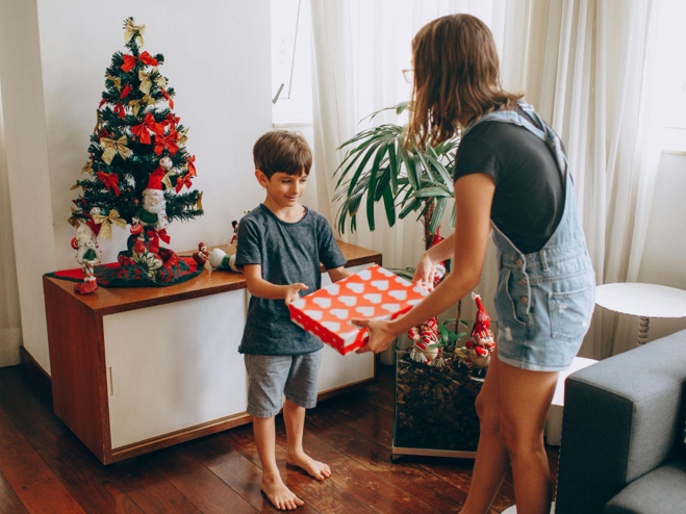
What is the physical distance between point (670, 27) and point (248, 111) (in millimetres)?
1557

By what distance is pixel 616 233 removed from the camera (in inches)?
86.9

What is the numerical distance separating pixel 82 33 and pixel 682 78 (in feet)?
6.61

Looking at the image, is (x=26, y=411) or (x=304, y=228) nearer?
(x=304, y=228)

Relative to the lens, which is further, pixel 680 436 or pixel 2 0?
pixel 2 0

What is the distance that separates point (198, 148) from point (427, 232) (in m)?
0.98

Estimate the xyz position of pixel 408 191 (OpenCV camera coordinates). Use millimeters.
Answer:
(213, -212, 2103)

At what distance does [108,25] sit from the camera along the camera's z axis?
223 cm

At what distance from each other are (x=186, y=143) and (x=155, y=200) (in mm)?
481

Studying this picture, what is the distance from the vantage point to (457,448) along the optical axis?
6.98 ft

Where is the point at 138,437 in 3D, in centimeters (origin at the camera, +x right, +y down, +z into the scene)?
(-65, 58, 207)

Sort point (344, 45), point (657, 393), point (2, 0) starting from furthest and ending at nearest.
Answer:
1. point (344, 45)
2. point (2, 0)
3. point (657, 393)

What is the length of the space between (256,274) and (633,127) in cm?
133

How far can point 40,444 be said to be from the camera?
86.2 inches

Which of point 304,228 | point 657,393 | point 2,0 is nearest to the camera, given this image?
point 657,393

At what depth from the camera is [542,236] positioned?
131 cm

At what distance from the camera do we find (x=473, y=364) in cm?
208

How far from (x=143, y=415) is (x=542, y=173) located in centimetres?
147

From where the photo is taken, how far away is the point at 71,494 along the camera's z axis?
1918 mm

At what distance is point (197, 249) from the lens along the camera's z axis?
102 inches

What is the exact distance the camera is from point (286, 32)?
10.2 feet

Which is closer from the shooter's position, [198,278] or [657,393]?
[657,393]

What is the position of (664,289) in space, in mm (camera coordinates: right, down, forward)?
(1028, 105, 2068)
